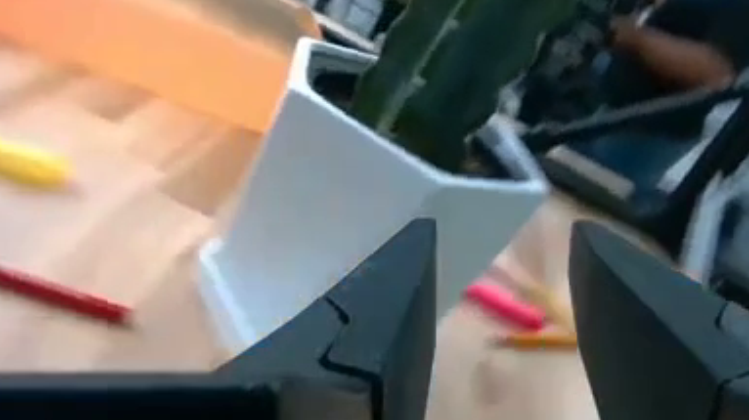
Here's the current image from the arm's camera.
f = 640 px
Viewing the camera frame through a mirror by mistake, on which side of the gripper would the yellow pen at [18, 163] seem to be, right or left?
Right

To tow the yellow pen at [18, 163] toward the nearer side edge of the picture, do you pull it right?
No

